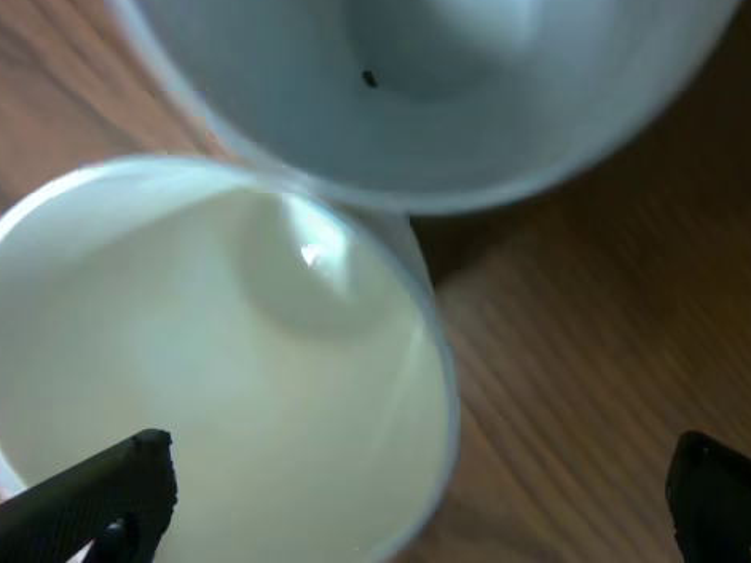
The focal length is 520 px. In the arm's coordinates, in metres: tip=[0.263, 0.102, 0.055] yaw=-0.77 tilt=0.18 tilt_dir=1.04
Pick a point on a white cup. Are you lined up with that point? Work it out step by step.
White cup: at (525, 75)
Spot straight below the gripper: (421, 324)
Offset right in the image ≈ 0.026 m
Offset up in the image ≈ 0.072 m
Image right, in the arm's axes = (cos(yaw), sin(yaw)) = (cos(-0.77), sin(-0.77)) = (0.718, -0.696)
Image up, in the arm's axes = (-sin(yaw), cos(yaw)) = (0.696, 0.718)
Move = offset right · image right + offset up · image up = 0.026 · (0.718, -0.696) + 0.072 · (0.696, 0.718) = (0.069, 0.034) m
New position = tip + move = (0.263, 0.102) + (0.069, 0.034) = (0.332, 0.136) m
Length of the move = √(0.069² + 0.034²) = 0.077 m
Lined up (within 0.02 m)? 0.077 ≥ 0.02, so no
